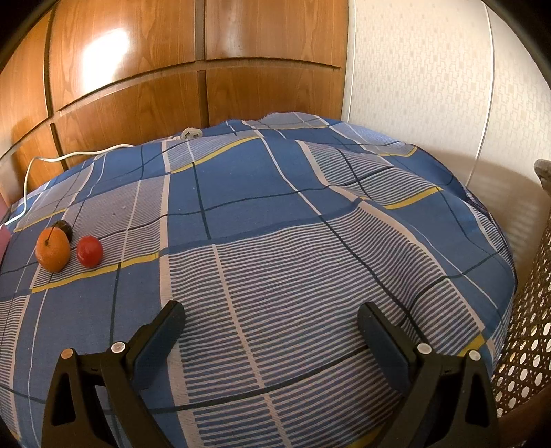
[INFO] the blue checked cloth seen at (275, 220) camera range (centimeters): 17
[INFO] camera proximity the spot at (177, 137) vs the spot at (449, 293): spot at (449, 293)
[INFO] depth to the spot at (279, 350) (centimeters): 9
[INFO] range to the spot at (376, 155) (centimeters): 32
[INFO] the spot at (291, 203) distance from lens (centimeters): 19
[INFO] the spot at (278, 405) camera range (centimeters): 7
